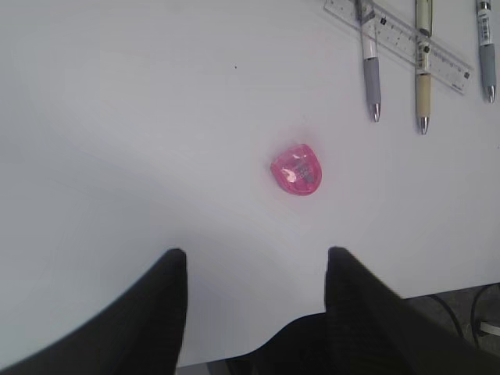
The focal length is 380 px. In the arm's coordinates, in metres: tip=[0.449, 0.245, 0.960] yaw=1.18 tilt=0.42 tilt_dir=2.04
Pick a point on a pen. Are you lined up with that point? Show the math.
Pen: at (487, 47)
Going straight down, the gripper lands at: (186, 201)
Gap right in the image ≈ 0.285 m
Gap up in the image ≈ 0.143 m
Image right, in the arm's axes = (cos(yaw), sin(yaw)) = (cos(1.18), sin(1.18)) = (0.381, 0.925)
Image up, in the arm's axes = (-sin(yaw), cos(yaw)) = (-0.925, 0.381)
Move = gap right × image right + gap up × image up = 0.285 × (0.381, 0.925) + 0.143 × (-0.925, 0.381) = (-0.024, 0.318) m
Goal = tip + move = (0.449, 0.245) + (-0.024, 0.318) = (0.425, 0.563) m
Distance to move = √((-0.024)² + 0.318²) = 0.319 m
Lined up (within 0.02 m)? 0.319 ≥ 0.02, so no
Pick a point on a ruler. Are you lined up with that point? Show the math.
Ruler: at (394, 33)
Going straight down, the gripper lands at: (186, 201)
Gap right in the image ≈ 0.186 m
Gap up in the image ≈ 0.148 m
Image right, in the arm's axes = (cos(yaw), sin(yaw)) = (cos(1.18), sin(1.18)) = (0.381, 0.925)
Image up, in the arm's axes = (-sin(yaw), cos(yaw)) = (-0.925, 0.381)
Move = gap right × image right + gap up × image up = 0.186 × (0.381, 0.925) + 0.148 × (-0.925, 0.381) = (-0.066, 0.228) m
Goal = tip + move = (0.449, 0.245) + (-0.066, 0.228) = (0.383, 0.473) m
Distance to move = √((-0.066)² + 0.228²) = 0.237 m
Lined up (within 0.02 m)? 0.237 ≥ 0.02, so no
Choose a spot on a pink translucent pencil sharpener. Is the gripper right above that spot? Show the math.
Pink translucent pencil sharpener: at (295, 169)
Going straight down, the gripper lands at: (186, 201)
Gap right in the image ≈ 0.088 m
Gap up in the image ≈ 0.025 m
Image right, in the arm's axes = (cos(yaw), sin(yaw)) = (cos(1.18), sin(1.18)) = (0.381, 0.925)
Image up, in the arm's axes = (-sin(yaw), cos(yaw)) = (-0.925, 0.381)
Move = gap right × image right + gap up × image up = 0.088 × (0.381, 0.925) + 0.025 × (-0.925, 0.381) = (0.010, 0.091) m
Goal = tip + move = (0.449, 0.245) + (0.010, 0.091) = (0.459, 0.336) m
Distance to move = √(0.010² + 0.091²) = 0.092 m
Lined up (within 0.02 m)? 0.092 ≥ 0.02, so no
